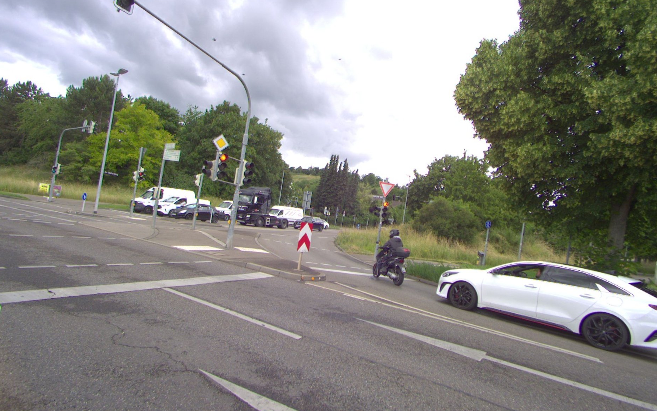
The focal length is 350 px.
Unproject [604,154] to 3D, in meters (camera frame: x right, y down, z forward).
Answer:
(6.56, -1.17, 8.35)

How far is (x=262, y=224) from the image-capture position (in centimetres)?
3366

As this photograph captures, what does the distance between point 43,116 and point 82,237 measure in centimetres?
5312

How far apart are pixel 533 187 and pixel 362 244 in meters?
12.9

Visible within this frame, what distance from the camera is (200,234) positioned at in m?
16.4

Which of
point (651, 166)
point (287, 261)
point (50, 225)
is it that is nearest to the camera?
point (651, 166)

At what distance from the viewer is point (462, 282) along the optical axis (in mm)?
8502

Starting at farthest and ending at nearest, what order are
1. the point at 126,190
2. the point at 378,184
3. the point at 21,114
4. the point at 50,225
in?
the point at 21,114 > the point at 126,190 > the point at 378,184 > the point at 50,225

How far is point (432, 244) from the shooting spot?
23.6 m

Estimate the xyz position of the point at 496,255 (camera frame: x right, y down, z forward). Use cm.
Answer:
(1217, 349, 2510)

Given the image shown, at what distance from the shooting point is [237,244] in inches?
565

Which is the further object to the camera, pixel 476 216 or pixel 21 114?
pixel 21 114

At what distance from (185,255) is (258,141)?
50.6 meters

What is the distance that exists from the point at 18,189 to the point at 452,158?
47241 mm

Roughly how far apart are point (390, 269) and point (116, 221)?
1517cm

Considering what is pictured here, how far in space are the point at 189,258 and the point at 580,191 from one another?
1258 centimetres

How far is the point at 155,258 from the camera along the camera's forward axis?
8.63m

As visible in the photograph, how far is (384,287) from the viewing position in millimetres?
9428

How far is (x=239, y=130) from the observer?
57417 mm

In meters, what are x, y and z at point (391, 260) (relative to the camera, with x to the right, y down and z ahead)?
(1.96, 1.66, 10.79)

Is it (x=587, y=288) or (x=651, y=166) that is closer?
(x=587, y=288)

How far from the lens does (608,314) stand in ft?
20.7

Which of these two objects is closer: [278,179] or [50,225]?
[50,225]
